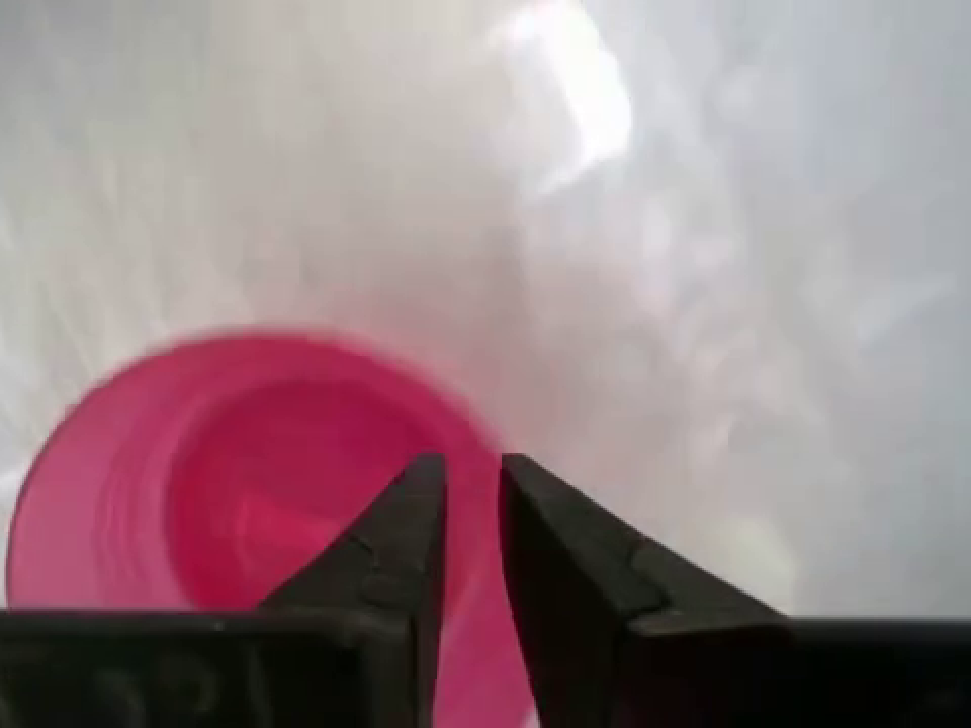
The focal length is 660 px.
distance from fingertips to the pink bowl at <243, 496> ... 3.5 inches
